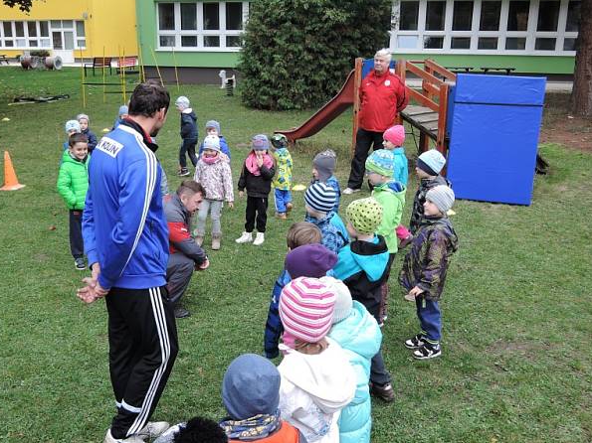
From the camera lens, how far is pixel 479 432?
398 cm

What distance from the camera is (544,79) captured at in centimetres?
918

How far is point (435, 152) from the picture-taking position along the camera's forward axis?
5968mm

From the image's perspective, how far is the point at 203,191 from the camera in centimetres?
556

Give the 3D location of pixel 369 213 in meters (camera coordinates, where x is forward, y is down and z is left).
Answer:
(3.97, -0.06, -0.48)

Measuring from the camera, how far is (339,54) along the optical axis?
57.5 feet

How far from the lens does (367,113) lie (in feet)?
31.1

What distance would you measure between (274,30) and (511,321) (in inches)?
525

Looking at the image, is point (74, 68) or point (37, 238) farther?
point (74, 68)

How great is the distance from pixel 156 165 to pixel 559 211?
7410 mm

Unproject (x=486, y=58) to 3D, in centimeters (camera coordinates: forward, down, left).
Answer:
(2416, -646, -748)

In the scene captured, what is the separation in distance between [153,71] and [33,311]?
69.7 ft

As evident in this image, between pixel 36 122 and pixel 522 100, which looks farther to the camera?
pixel 36 122

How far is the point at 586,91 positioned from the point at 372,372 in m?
13.8

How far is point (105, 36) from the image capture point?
1494 inches

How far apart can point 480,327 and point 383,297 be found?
964 mm

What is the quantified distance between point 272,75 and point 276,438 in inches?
623

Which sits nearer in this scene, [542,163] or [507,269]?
[507,269]

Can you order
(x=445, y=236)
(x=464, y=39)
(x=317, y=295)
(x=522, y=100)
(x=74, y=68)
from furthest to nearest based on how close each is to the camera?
(x=74, y=68) → (x=464, y=39) → (x=522, y=100) → (x=445, y=236) → (x=317, y=295)

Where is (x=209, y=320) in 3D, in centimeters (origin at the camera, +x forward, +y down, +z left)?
(545, 90, 79)

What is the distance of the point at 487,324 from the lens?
551 centimetres

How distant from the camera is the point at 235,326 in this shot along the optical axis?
17.4 ft

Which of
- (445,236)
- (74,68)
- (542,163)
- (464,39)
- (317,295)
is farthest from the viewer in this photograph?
(74,68)
